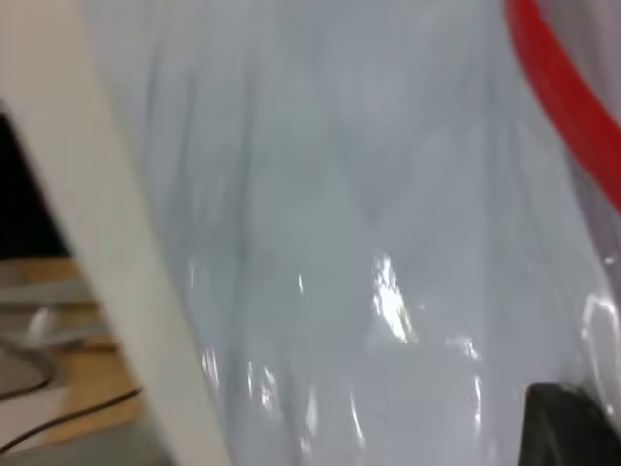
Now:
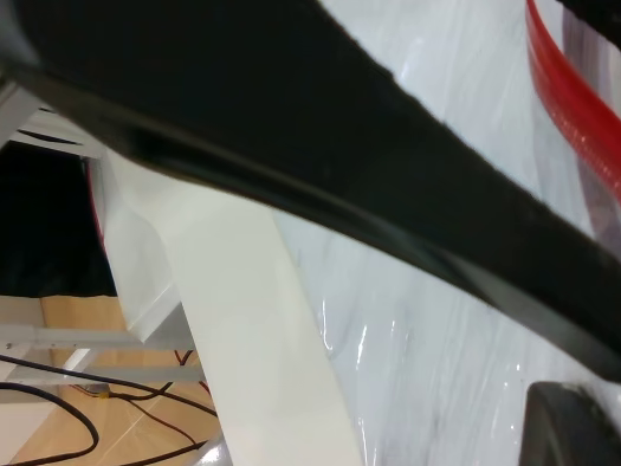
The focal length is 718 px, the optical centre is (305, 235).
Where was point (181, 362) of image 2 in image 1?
hidden
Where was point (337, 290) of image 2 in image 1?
[144, 86]
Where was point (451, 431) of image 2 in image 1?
[257, 178]
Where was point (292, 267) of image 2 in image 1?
[106, 83]
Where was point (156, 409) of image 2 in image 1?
hidden
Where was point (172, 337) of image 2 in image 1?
hidden
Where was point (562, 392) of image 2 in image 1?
on the gripper
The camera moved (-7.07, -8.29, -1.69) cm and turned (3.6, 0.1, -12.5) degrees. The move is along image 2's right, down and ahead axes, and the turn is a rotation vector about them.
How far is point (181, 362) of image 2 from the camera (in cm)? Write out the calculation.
In image 1: hidden, so can't triangulate
Depth ≈ 117.0 cm
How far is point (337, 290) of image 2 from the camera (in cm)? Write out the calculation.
In image 1: (144, 86)
Lens distortion: small
With the camera's turn undone = (144, 86) rotated by (-3.6, -0.1, 12.5) degrees = (175, 101)
Shift in y = 101 - 290 = -189 px
Pixels from centre = 101 - 235 = -134 px
Depth = (focal length * move down - pixels from centre * move ahead) / shift = (718 * (-8.29) - (-134) * (-1.69)) / (-189) = (-5952.22 - 226.46) / (-189) = -6178.68 / (-189) = 32.7 cm
